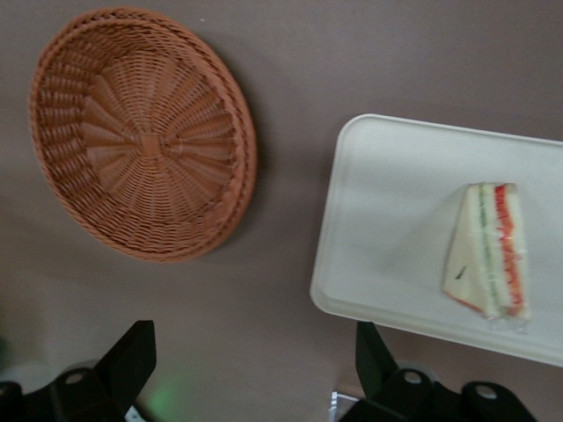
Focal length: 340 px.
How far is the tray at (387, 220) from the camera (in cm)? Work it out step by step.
True size ≈ 26.5 cm
Edge pixels: (434, 337), (472, 129)
Size in pixels = √((472 − 434)² + (337 − 129)²) = 211 px
Distance = focal length × true size / size in pixels = 340 × 26.5 / 211 = 42.7 cm
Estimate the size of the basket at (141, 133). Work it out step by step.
True size ≈ 28.9 cm
Edge pixels: (69, 23), (218, 245)
Size in pixels = √((218 − 69)² + (245 − 23)²) = 267 px
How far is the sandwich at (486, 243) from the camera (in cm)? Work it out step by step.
True size ≈ 14.5 cm
Edge pixels: (486, 183), (486, 317)
Size in pixels = 317 − 183 = 134 px
Distance = focal length × true size / size in pixels = 340 × 14.5 / 134 = 36.8 cm
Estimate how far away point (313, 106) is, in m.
0.391
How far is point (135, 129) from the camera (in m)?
0.434
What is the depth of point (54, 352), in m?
0.636
